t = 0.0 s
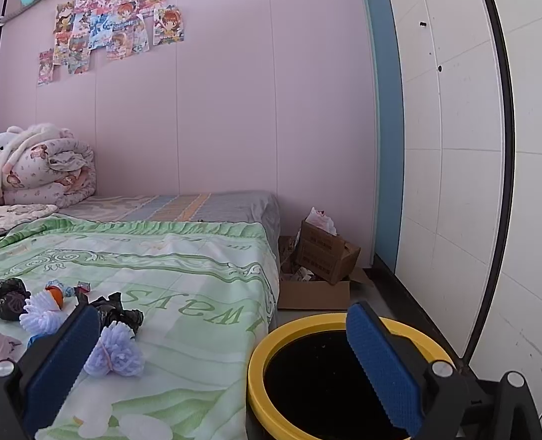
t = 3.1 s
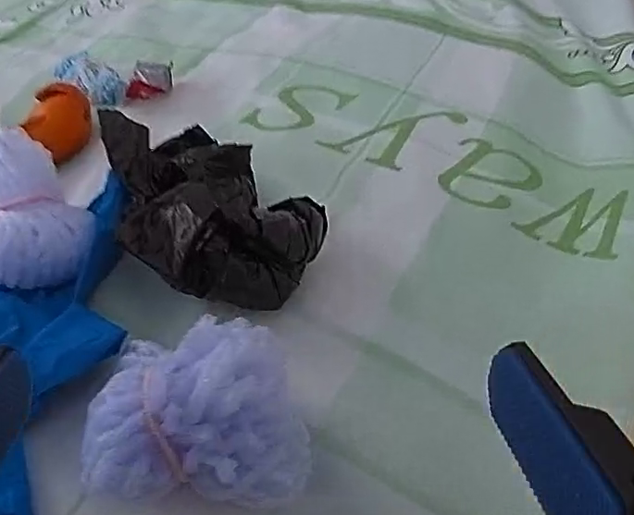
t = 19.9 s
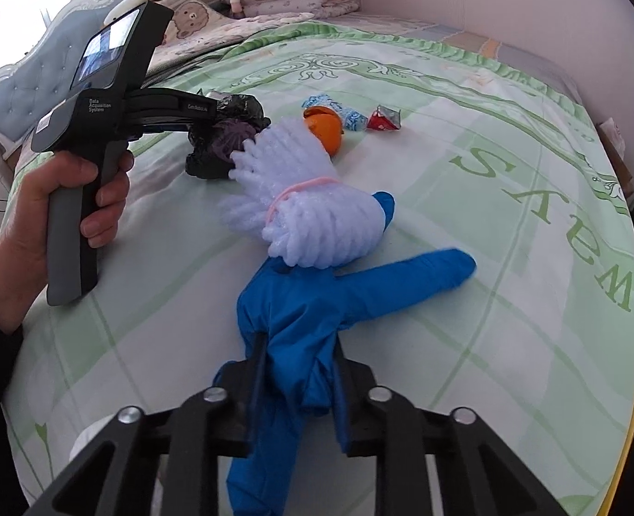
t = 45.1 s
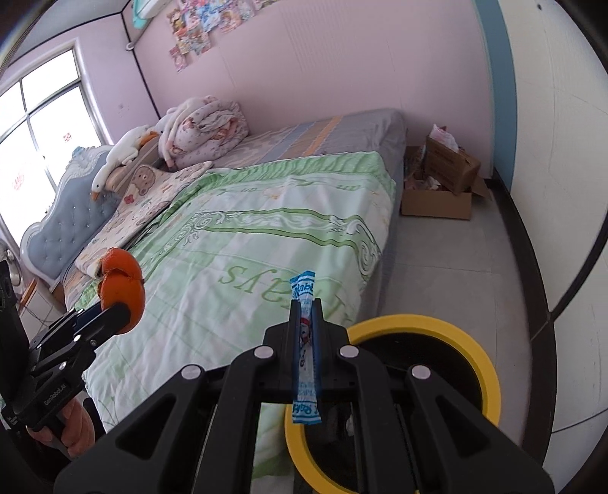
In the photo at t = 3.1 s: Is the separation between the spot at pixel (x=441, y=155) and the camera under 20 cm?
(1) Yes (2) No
2
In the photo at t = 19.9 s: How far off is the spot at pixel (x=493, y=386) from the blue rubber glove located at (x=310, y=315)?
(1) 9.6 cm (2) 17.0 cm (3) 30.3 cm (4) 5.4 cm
1
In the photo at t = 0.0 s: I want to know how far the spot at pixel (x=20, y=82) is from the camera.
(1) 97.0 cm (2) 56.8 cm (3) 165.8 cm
3
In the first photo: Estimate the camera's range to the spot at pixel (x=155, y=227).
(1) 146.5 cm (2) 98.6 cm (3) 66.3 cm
2
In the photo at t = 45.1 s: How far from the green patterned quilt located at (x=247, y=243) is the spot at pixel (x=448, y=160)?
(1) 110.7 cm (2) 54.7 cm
1
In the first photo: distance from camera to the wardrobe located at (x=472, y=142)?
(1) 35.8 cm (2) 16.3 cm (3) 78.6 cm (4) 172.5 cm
3
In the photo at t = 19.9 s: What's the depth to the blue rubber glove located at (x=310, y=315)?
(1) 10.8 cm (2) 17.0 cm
1
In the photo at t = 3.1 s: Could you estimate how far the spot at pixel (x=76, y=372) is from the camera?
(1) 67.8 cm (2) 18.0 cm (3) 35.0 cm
2
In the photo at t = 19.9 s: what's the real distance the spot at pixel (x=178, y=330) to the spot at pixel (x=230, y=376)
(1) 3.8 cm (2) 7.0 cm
2
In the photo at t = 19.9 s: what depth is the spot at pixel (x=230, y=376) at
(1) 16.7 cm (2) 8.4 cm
2
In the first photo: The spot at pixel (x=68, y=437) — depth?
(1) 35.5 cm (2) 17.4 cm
2
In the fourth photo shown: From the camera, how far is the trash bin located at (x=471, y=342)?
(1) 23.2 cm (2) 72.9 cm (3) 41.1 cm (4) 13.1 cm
1
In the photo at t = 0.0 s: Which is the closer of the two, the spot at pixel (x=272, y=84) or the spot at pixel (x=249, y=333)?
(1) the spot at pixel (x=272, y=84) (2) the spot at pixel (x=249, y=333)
2
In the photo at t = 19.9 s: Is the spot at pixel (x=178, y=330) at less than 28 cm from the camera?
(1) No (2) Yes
2
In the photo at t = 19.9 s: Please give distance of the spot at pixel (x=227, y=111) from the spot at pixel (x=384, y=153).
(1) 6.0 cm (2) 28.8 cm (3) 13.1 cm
3
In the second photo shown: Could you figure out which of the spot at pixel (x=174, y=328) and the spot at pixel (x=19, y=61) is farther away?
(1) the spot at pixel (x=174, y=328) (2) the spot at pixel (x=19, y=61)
2
